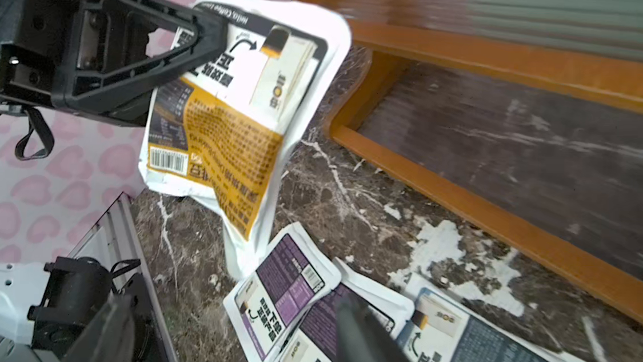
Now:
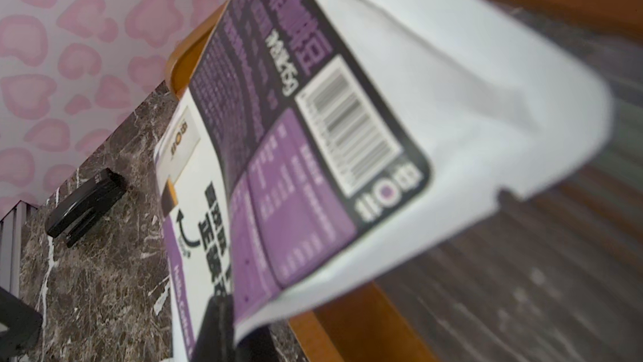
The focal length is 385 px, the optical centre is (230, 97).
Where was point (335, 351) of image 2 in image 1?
[405, 161]
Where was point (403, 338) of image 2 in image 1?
[446, 153]
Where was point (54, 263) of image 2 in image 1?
[168, 216]
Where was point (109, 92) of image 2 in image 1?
hidden
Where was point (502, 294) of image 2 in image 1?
[500, 112]
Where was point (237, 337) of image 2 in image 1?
on the gripper
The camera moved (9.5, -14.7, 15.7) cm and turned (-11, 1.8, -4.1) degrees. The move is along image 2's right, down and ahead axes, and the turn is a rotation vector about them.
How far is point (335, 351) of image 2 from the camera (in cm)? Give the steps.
Match in image 1: (405, 161)
Lens distortion: small, but non-square pixels can throw off triangulation
Depth by eye ~ 23.4 cm
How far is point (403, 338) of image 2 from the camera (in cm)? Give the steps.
Match in image 1: (446, 153)
Lens distortion: small, but non-square pixels can throw off triangulation
Depth by eye ~ 23.8 cm
